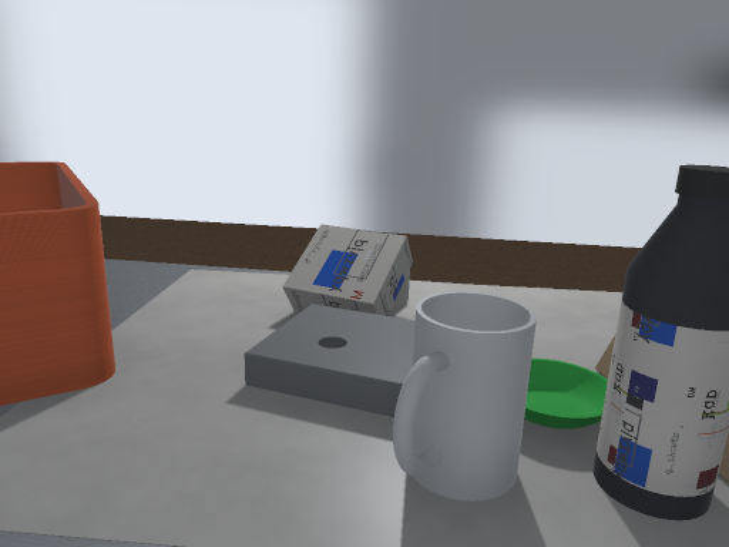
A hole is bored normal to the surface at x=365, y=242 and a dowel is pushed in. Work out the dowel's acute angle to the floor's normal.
Approximately 33 degrees.

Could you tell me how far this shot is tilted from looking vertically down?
Approximately 73 degrees.

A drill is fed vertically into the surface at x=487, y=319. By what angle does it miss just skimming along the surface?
Approximately 0 degrees.

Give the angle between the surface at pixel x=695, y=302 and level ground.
Approximately 90 degrees.

